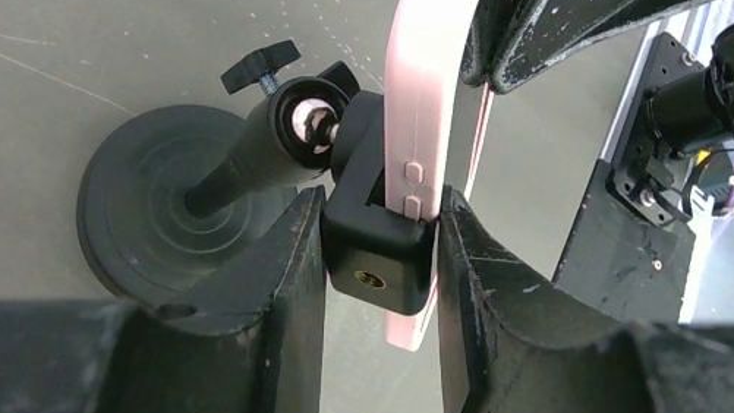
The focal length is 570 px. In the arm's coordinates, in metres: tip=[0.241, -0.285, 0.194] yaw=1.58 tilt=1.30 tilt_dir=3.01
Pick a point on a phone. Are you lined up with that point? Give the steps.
Phone: pixel (434, 114)
Where the gripper would land if lowered vertically: (234, 287)
Error right in the picture ≈ -0.017 m (measured in the arm's xy plane; from this camera angle, the point appears right of the landing spot)
Error up in the picture ≈ -0.001 m
Picture right, in the arm's axes = (cos(yaw), sin(yaw)) = (cos(1.58), sin(1.58)) = (-0.009, 1.000)
Picture up, in the arm's axes = (-sin(yaw), cos(yaw)) = (-1.000, -0.009)
Move = error right · picture right + error up · picture up = -0.017 · (-0.009, 1.000) + (-0.001) · (-1.000, -0.009) = (0.001, -0.017) m
Goal = tip + move = (0.241, -0.285) + (0.001, -0.017) = (0.242, -0.302) m
Distance to move = √(0.001² + (-0.017)²) = 0.017 m
Lined up (within 0.02 m)? 0.017 < 0.02, so yes
